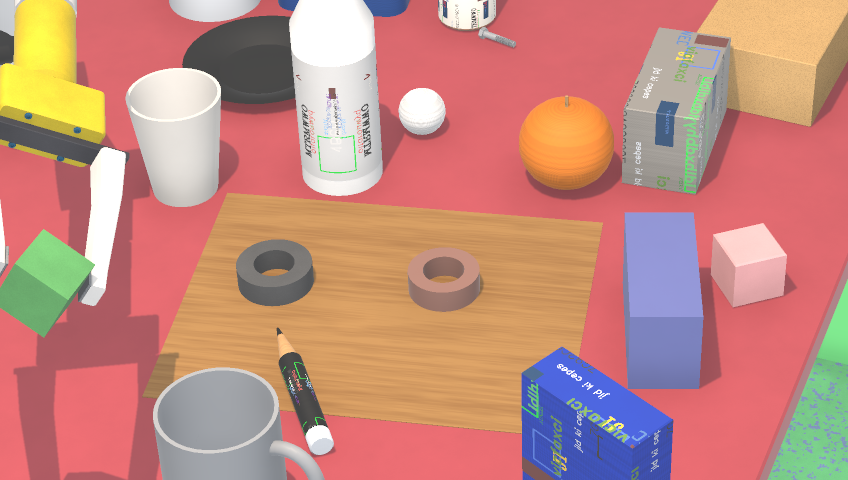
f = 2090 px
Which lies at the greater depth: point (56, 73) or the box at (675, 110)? box at (675, 110)
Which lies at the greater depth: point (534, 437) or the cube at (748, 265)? cube at (748, 265)
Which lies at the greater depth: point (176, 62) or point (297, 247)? point (176, 62)
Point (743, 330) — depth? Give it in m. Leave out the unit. 1.56
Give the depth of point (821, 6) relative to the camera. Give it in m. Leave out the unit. 1.80
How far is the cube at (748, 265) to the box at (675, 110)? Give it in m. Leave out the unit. 0.16
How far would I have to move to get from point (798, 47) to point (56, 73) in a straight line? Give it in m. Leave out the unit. 0.67
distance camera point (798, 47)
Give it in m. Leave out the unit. 1.75
